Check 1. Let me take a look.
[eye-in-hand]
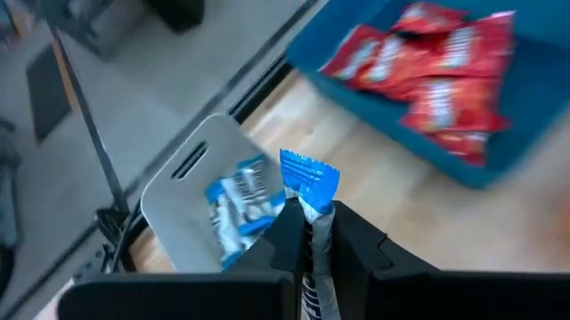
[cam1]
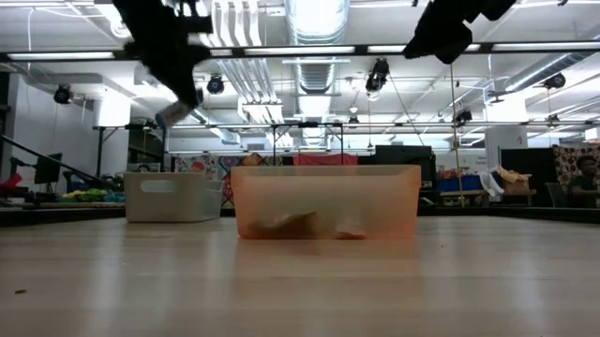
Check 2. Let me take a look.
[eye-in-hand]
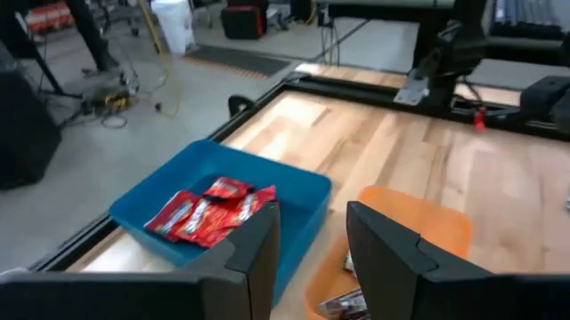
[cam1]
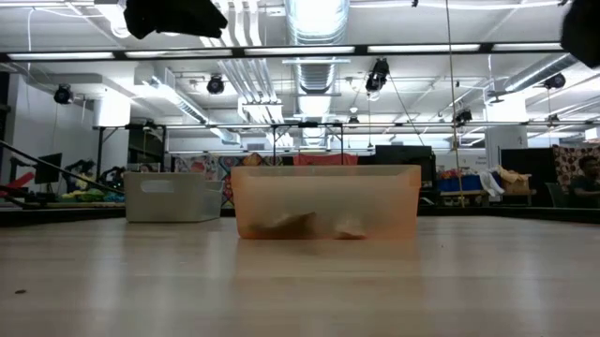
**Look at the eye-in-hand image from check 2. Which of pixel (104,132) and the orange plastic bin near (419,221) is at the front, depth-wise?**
orange plastic bin near (419,221)

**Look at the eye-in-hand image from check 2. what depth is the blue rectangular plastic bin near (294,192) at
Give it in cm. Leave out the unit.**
43.7

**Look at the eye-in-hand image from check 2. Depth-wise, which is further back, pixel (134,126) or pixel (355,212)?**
pixel (134,126)

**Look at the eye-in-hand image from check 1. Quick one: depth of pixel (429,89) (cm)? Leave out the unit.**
29.3

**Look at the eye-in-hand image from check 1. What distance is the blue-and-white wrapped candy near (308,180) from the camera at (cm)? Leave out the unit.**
9.9

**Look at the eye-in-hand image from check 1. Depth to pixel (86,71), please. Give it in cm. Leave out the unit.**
255.9

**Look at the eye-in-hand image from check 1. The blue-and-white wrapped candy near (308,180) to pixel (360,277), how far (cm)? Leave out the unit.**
3.9

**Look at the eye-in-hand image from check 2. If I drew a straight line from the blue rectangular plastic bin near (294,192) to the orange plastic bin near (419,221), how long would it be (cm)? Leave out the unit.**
17.5

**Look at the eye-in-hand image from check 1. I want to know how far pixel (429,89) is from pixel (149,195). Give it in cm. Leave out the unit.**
32.0

